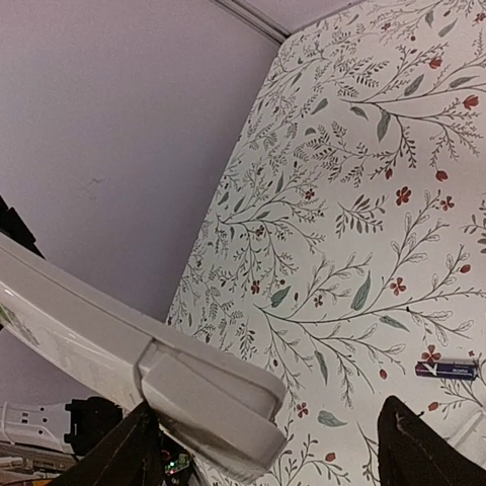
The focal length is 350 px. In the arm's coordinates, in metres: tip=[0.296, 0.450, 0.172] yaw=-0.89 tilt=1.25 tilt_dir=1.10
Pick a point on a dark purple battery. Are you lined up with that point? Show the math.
Dark purple battery: pixel (442, 370)
Spot straight below the gripper: (268, 418)
Gap right in the image: about -0.009 m (measured in the arm's xy plane; from this camera angle, the point appears right of the landing spot)
Gap up in the image: about 0.029 m
Image right, in the arm's axes = (cos(yaw), sin(yaw)) = (cos(-0.89), sin(-0.89)) = (0.629, -0.777)
Image up, in the arm's axes = (-sin(yaw), cos(yaw)) = (0.777, 0.629)
Move = gap right * image right + gap up * image up = -0.009 * (0.629, -0.777) + 0.029 * (0.777, 0.629) = (0.017, 0.025) m
New position = tip + move = (0.296, 0.450) + (0.017, 0.025) = (0.313, 0.475) m
Length of the move = sqrt(0.017^2 + 0.025^2) = 0.030 m
Lined up (within 0.02 m)? 0.030 >= 0.02, so no
